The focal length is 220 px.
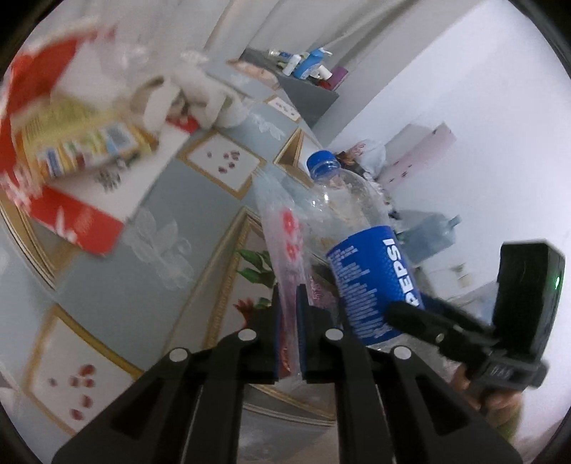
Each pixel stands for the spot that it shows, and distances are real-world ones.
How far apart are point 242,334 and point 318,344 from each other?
0.094 feet

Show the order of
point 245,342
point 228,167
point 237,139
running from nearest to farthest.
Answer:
point 245,342 < point 228,167 < point 237,139

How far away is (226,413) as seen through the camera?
4.3cm

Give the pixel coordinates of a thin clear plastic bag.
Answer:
(286, 243)

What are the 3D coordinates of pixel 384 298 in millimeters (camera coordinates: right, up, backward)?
(65, -38, -130)

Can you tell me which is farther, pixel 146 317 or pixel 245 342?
pixel 146 317

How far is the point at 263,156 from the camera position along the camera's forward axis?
0.716 feet

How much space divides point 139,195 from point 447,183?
1.629m

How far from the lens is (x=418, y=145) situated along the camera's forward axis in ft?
3.926

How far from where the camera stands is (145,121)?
0.435 feet

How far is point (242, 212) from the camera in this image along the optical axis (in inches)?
6.65

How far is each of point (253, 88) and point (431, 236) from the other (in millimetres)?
1369

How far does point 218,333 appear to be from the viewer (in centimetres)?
11.6

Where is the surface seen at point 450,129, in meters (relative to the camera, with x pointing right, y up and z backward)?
(1.151, 0.777, -1.065)

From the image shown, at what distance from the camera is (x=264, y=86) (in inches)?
13.03

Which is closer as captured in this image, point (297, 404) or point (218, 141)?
point (297, 404)

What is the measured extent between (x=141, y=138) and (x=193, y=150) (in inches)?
1.97

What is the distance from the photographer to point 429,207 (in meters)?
1.301
